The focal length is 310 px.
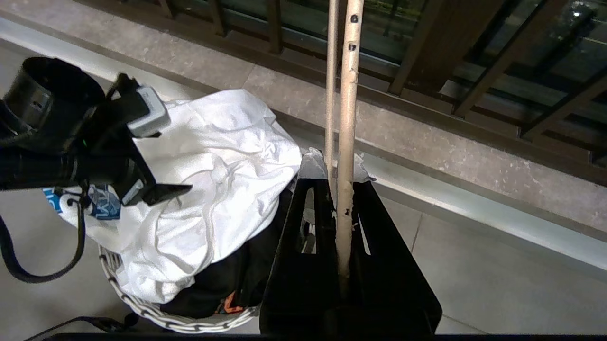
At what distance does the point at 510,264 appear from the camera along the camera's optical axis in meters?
0.797

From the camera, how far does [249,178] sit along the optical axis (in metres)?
0.508

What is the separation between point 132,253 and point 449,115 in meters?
0.589

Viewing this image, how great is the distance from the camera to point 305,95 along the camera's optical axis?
2.164 feet

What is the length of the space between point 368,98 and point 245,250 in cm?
38.4

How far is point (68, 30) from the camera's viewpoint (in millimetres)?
734

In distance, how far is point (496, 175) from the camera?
1.945ft

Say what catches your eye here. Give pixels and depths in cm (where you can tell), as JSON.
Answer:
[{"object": "hanger", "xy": [348, 119]}, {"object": "basket", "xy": [156, 318], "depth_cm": 45.3}, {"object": "white garment", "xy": [218, 180], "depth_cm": 50.1}]

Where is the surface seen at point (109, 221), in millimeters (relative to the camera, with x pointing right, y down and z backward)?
(-307, 81, -480)

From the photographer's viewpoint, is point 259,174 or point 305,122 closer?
point 259,174

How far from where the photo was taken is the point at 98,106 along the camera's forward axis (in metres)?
0.259

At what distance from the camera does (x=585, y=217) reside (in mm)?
563

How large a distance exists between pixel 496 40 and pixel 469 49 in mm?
39

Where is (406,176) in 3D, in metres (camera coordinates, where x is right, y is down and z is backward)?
(0.241, 0.015, -0.737)

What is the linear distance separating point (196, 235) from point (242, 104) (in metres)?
0.228

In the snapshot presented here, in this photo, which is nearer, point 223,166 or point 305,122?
point 223,166

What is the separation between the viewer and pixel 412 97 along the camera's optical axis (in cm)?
59.9

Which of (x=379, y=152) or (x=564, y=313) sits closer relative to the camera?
(x=379, y=152)
